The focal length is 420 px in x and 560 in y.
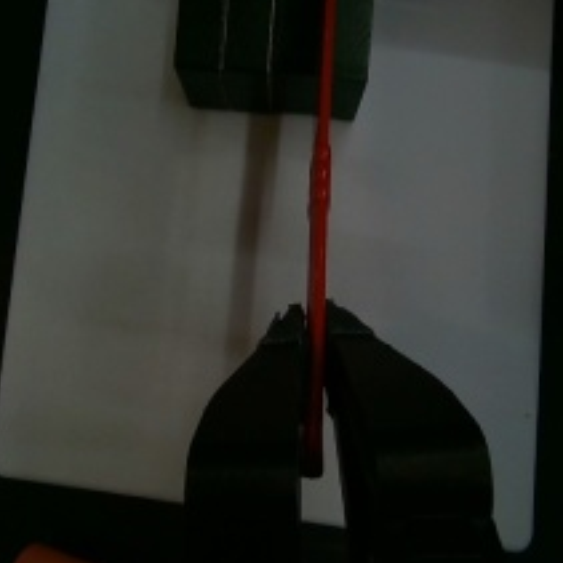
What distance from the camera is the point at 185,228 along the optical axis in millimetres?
211

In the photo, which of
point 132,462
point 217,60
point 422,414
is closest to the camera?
point 422,414

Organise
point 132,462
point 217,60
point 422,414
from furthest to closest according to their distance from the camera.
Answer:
point 132,462 → point 217,60 → point 422,414

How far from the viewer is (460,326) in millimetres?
203

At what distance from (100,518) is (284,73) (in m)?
0.18

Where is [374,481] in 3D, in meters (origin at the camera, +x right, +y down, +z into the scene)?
(0.016, 0.026, 0.073)

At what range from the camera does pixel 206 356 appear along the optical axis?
0.677ft

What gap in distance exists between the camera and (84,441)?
8.08 inches

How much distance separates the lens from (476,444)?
0.07 meters

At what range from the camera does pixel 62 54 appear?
0.716 feet

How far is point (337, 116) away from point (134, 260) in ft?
0.38

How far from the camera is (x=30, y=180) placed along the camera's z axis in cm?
21.5

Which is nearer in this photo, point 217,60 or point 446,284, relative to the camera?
point 217,60

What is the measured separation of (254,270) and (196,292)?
30mm

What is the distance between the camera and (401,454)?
0.235ft

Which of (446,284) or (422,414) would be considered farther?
(446,284)

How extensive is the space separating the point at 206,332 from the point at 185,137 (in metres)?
0.07

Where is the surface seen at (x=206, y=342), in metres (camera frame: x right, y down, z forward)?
(-0.037, 0.023, 0.207)

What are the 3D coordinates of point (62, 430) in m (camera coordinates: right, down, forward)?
(-0.107, 0.055, 0.206)

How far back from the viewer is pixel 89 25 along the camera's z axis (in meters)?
0.22

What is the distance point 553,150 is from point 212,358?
18.9cm

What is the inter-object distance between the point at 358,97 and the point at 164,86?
0.328ft

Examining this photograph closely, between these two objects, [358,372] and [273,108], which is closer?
[358,372]
